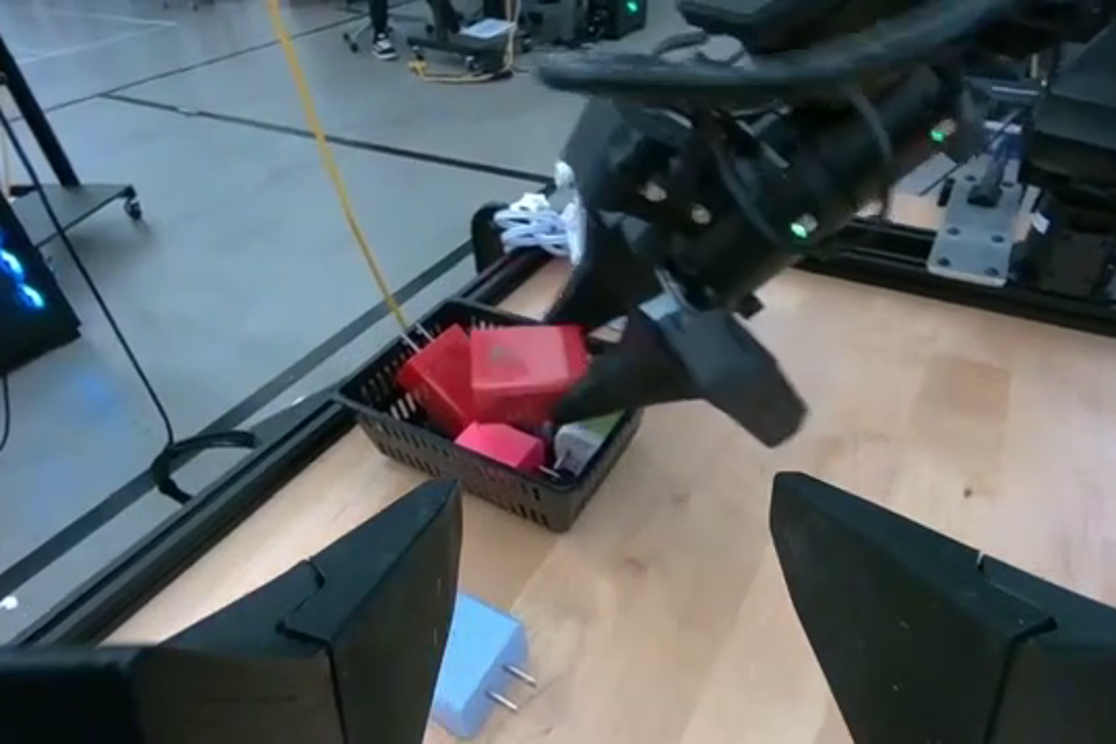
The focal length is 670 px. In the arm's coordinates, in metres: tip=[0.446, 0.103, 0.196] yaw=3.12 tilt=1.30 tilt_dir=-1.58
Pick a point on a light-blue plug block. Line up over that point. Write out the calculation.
Light-blue plug block: at (488, 637)
Going straight down, the gripper lands: below the picture
Gap right in the picture ≈ -0.042 m
Gap up in the picture ≈ 0.085 m
Picture right, in the arm's axes = (cos(yaw), sin(yaw)) = (cos(3.12), sin(3.12)) = (-1.000, 0.022)
Picture up, in the arm's axes = (-sin(yaw), cos(yaw)) = (-0.022, -1.000)
Move = gap right × picture right + gap up × picture up = -0.042 × (-1.000, 0.022) + 0.085 × (-0.022, -1.000) = (0.040, -0.086) m
New position = tip + move = (0.446, 0.103) + (0.040, -0.086) = (0.486, 0.017) m
Length of the move = √(0.040² + (-0.086)²) = 0.095 m
Already lined up (within 0.02 m)? 0.095 ≥ 0.02, so no
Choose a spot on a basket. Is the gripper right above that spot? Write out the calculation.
Basket: at (548, 499)
Going straight down, the gripper lands: below the picture
Gap right in the picture ≈ -0.017 m
Gap up in the picture ≈ 0.155 m
Picture right, in the arm's axes = (cos(yaw), sin(yaw)) = (cos(3.12), sin(3.12)) = (-1.000, 0.022)
Picture up, in the arm's axes = (-sin(yaw), cos(yaw)) = (-0.022, -1.000)
Move = gap right × picture right + gap up × picture up = -0.017 × (-1.000, 0.022) + 0.155 × (-0.022, -1.000) = (0.014, -0.155) m
New position = tip + move = (0.446, 0.103) + (0.014, -0.155) = (0.460, -0.052) m
Length of the move = √(0.014² + (-0.155)²) = 0.156 m
Lined up (within 0.02 m)? 0.156 ≥ 0.02, so no
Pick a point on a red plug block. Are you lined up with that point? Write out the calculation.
Red plug block: at (530, 358)
Going straight down, the gripper lands: below the picture
Gap right in the picture ≈ -0.024 m
Gap up in the picture ≈ 0.192 m
Picture right, in the arm's axes = (cos(yaw), sin(yaw)) = (cos(3.12), sin(3.12)) = (-1.000, 0.022)
Picture up, in the arm's axes = (-sin(yaw), cos(yaw)) = (-0.022, -1.000)
Move = gap right × picture right + gap up × picture up = -0.024 × (-1.000, 0.022) + 0.192 × (-0.022, -1.000) = (0.020, -0.193) m
New position = tip + move = (0.446, 0.103) + (0.020, -0.193) = (0.466, -0.090) m
Length of the move = √(0.020² + (-0.193)²) = 0.194 m
Lined up (within 0.02 m)? 0.194 ≥ 0.02, so no
